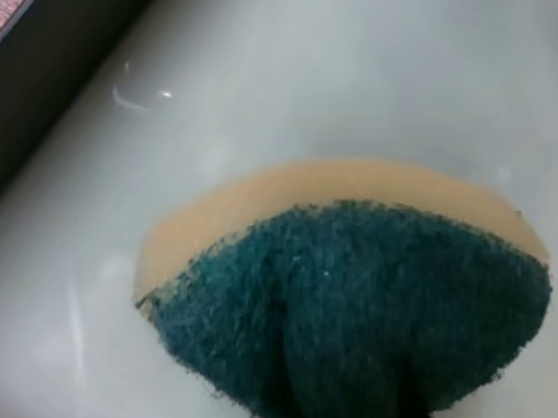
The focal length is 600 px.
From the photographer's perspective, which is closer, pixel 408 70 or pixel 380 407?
pixel 380 407

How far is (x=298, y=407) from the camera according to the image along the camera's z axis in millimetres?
83

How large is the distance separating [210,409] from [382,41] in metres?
0.10

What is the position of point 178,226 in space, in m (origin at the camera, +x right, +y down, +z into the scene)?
(-0.022, 0.004, 0.142)

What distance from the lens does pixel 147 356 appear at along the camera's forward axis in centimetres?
14.7

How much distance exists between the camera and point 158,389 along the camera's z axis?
14.8 cm

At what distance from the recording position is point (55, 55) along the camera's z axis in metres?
0.12

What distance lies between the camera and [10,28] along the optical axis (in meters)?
0.10

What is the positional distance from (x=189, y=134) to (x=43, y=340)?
0.06 m

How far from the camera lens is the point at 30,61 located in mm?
109

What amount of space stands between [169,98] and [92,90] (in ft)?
0.05

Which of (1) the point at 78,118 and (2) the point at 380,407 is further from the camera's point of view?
(1) the point at 78,118

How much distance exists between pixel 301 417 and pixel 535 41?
0.12 metres

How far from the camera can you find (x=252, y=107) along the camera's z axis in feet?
0.47

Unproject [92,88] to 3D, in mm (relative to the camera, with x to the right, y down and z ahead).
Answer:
(-40, -26, 137)

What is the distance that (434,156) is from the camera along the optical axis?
151mm

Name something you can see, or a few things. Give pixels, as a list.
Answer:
- sponge (347,296)
